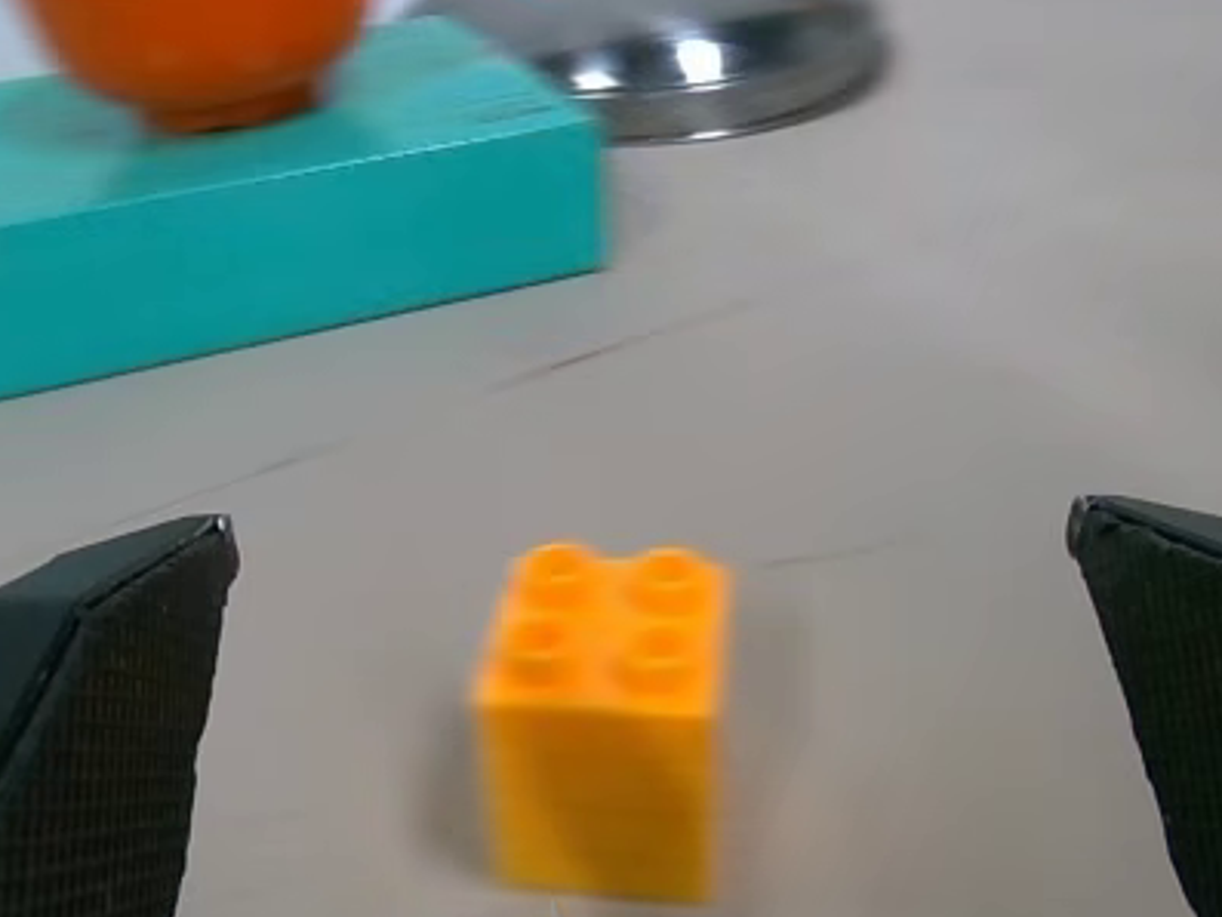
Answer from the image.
The true width of the yellow cube seen at <595, 696> is 0.03 meters.
From where the picture was taken, the yellow cube seen at <595, 696> is about 0.15 meters away.
